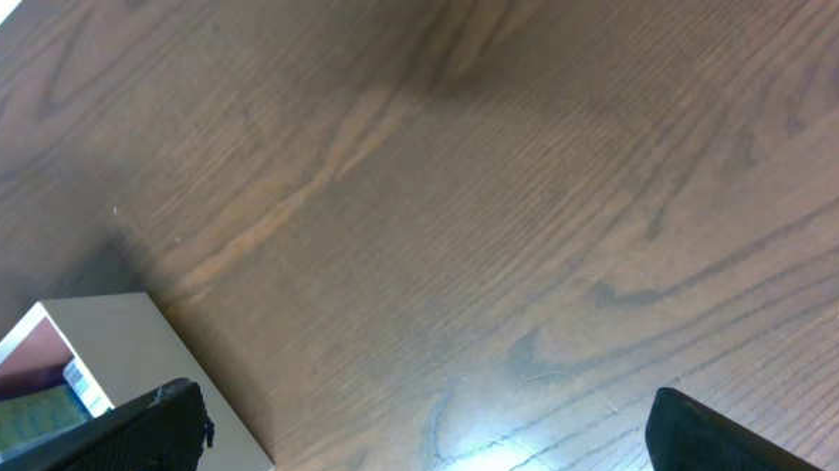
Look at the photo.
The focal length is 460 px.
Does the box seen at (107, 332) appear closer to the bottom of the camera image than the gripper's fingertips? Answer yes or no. no
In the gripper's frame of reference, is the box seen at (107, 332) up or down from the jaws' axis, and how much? 4.7 inches down
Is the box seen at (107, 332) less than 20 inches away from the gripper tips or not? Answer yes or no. yes
